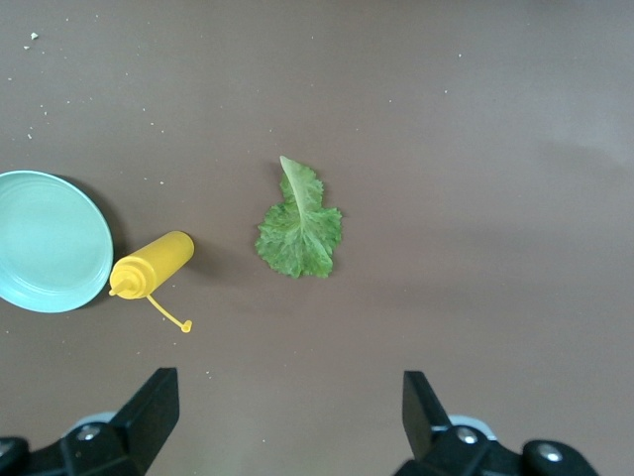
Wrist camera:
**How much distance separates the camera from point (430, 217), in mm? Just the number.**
534

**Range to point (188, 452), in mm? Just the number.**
632

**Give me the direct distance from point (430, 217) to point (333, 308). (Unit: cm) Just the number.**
19.1

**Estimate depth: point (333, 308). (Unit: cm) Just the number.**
56.7

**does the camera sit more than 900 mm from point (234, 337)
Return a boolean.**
false

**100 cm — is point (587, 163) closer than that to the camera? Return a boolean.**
true

